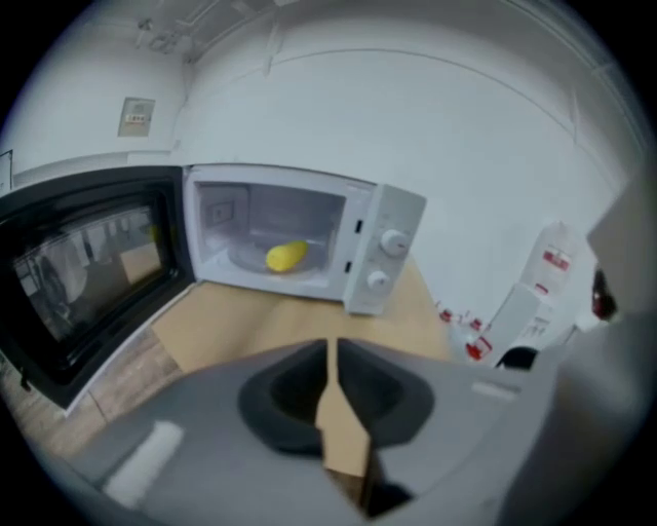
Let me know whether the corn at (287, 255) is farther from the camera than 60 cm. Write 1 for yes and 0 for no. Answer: 0
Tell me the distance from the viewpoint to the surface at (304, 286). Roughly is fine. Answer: 31 cm.
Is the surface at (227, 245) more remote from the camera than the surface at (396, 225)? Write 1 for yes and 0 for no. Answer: 1
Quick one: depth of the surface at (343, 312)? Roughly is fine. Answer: 32 cm.
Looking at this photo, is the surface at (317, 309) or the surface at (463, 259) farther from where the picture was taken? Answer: The surface at (463, 259).
